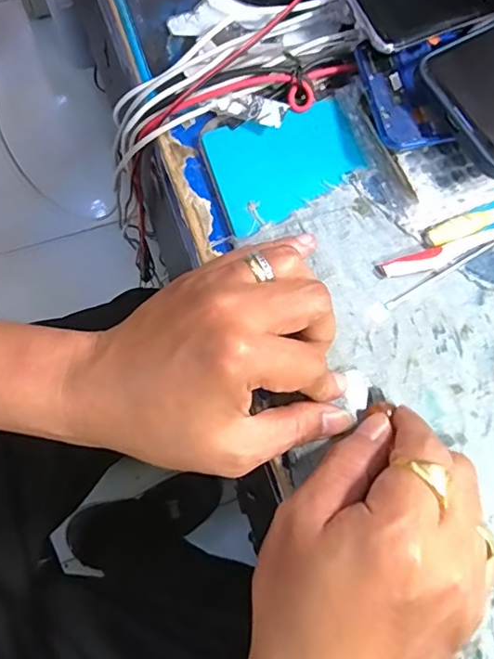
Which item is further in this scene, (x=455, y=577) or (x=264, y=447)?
(x=264, y=447)

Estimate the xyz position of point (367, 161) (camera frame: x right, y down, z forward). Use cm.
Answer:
(7.1, -10.1, 31.2)

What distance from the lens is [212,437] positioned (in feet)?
0.802

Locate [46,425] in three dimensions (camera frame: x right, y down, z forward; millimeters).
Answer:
(-98, 46, 255)

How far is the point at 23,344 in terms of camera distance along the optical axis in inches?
10.31

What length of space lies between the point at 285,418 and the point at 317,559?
0.212 feet

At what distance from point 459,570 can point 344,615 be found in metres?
0.049

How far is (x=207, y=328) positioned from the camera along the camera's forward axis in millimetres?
234

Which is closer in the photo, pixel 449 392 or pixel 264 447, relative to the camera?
pixel 264 447

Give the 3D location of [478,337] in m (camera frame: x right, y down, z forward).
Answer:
(0.128, 0.003, 0.309)

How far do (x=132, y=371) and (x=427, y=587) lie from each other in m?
0.145

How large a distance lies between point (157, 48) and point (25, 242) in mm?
868

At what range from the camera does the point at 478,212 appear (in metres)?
0.312

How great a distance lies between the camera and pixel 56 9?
947 millimetres

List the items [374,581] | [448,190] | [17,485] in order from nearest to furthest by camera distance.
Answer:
[374,581], [448,190], [17,485]

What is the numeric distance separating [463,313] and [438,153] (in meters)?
0.091

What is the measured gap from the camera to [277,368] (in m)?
0.239

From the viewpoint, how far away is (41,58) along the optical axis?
3.741 ft

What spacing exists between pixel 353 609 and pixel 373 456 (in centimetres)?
6.4

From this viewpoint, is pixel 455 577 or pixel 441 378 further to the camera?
pixel 441 378

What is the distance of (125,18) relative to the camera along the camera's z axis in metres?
0.316

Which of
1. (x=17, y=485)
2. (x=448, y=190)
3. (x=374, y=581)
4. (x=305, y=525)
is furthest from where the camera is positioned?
(x=17, y=485)

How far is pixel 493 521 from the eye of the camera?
0.968 feet
